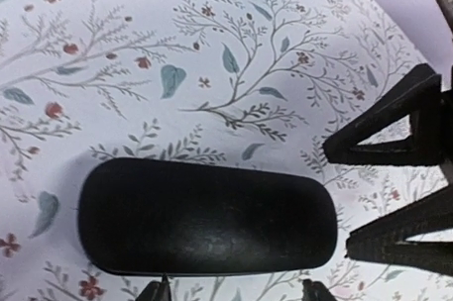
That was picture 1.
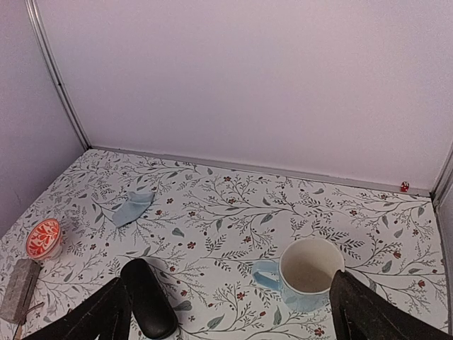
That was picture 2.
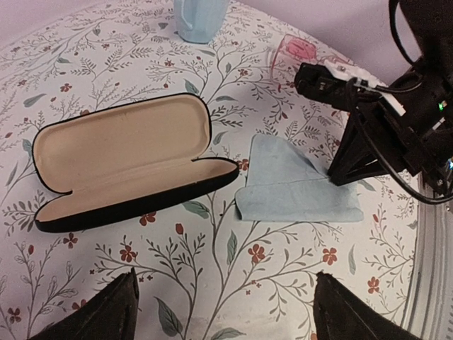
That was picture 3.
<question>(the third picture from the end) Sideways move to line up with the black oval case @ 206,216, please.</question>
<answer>Left 1.5 cm.</answer>
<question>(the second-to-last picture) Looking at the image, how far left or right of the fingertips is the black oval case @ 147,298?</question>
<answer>Left 12.7 cm.</answer>
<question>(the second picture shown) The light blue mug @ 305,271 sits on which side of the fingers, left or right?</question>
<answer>Right.</answer>
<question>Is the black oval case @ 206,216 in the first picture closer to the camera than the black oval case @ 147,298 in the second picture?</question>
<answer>Yes.</answer>
